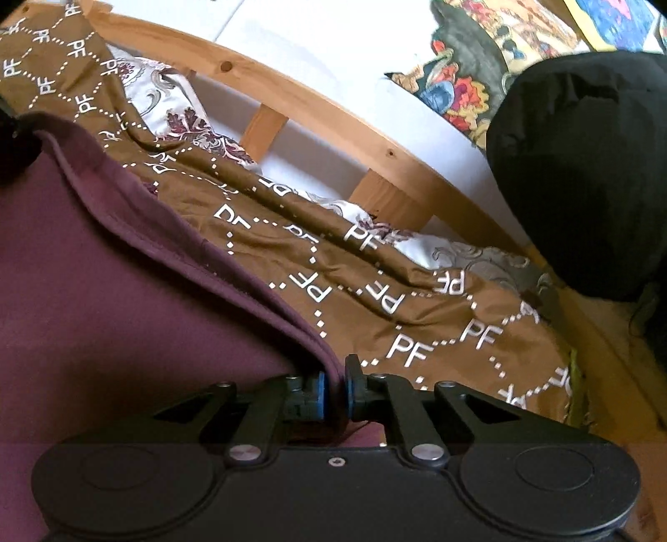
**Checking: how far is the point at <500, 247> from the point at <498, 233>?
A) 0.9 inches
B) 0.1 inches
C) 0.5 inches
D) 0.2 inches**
A)

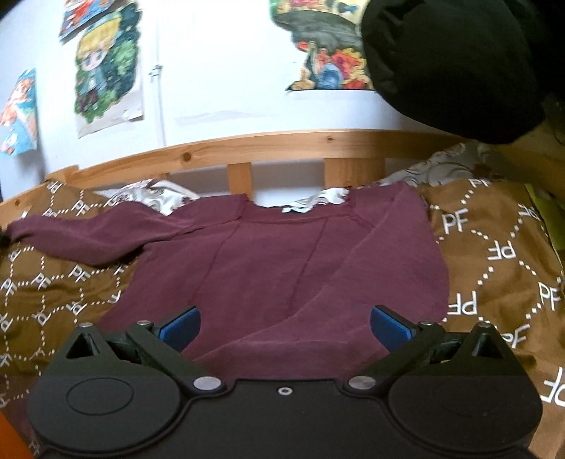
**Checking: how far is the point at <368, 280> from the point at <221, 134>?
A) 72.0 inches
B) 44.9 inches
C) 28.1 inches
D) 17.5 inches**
D)

